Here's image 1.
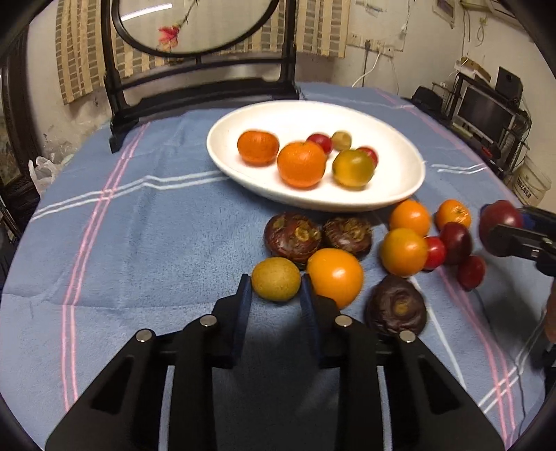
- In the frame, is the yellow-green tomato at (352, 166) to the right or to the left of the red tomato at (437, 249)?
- left
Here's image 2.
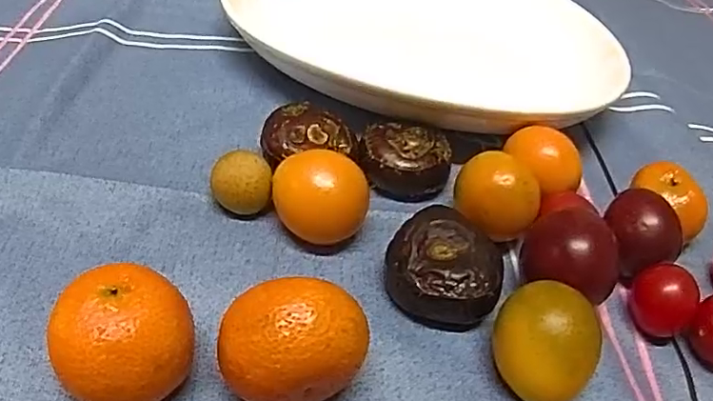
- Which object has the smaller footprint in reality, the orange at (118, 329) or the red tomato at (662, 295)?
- the red tomato
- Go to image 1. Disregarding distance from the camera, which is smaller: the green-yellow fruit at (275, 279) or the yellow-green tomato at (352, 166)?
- the green-yellow fruit
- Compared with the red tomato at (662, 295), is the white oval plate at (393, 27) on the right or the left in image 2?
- left
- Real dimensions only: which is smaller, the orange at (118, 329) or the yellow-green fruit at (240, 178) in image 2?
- the yellow-green fruit
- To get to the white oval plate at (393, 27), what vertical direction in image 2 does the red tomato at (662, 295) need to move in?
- up
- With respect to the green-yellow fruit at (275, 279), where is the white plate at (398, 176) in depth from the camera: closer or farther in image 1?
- farther
